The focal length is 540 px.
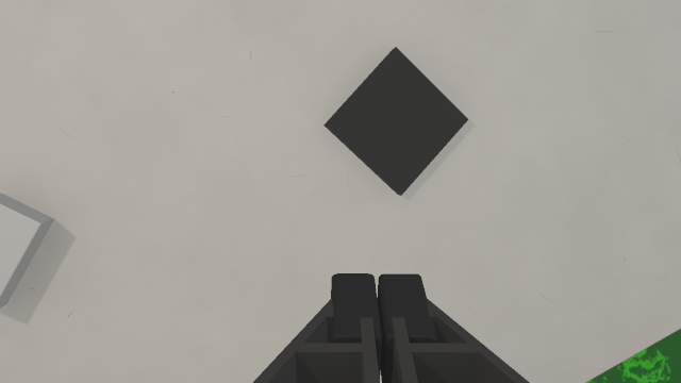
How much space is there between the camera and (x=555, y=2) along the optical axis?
0.389 metres

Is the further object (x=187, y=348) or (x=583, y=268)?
(x=583, y=268)

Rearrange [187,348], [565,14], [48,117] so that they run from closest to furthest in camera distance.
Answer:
[48,117] < [187,348] < [565,14]

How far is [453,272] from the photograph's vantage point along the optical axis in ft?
1.278

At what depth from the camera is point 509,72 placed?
38.6 centimetres

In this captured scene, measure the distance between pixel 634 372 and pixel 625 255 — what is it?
1331 millimetres

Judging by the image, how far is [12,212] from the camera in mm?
314

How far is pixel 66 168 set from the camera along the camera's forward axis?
34.0 cm

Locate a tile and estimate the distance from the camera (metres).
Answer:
(396,121), 0.365 metres

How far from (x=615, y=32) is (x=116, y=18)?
0.347m

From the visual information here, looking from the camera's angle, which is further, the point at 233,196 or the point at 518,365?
the point at 518,365

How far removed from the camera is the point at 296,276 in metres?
0.370

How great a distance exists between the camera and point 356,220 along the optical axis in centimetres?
37.5

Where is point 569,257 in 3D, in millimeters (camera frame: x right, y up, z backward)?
(171, -50, -404)

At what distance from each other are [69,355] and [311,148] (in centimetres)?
20.5

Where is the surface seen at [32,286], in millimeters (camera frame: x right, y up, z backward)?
(-194, -60, -342)

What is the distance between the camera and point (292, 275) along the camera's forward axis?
0.369m

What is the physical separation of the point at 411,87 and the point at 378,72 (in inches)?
0.97
